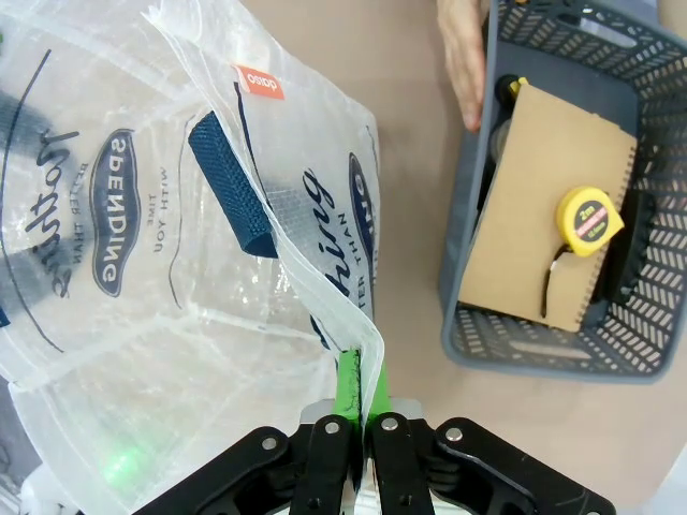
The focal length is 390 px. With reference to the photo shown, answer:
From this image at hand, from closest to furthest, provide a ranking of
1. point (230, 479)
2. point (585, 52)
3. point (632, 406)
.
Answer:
point (230, 479) < point (585, 52) < point (632, 406)

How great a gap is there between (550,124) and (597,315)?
194 mm

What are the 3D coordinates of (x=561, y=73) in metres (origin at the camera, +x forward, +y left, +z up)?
(0.317, -0.213, 0.192)

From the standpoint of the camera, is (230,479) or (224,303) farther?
(224,303)

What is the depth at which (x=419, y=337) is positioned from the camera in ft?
1.31

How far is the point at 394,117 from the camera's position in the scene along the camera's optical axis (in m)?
0.37

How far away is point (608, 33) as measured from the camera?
0.767ft

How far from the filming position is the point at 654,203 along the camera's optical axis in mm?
280

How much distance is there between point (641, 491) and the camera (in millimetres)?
378

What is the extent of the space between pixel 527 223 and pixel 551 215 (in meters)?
0.02

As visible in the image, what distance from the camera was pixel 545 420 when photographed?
1.275ft

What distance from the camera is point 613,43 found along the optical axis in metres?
0.24

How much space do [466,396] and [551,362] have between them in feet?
0.50

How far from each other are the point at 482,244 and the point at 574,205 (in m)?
0.09

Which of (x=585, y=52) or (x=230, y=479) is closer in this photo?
(x=230, y=479)

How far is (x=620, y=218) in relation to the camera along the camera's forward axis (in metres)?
0.30

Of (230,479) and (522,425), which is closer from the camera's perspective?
(230,479)

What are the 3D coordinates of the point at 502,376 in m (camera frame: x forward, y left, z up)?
(0.391, -0.168, -0.121)

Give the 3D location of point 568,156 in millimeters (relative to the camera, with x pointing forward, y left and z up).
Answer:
(293, -191, 95)

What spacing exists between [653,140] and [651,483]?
0.47 metres

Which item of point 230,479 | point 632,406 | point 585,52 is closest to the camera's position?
point 230,479

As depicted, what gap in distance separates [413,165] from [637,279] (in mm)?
247

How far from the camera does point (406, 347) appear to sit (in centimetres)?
40.2
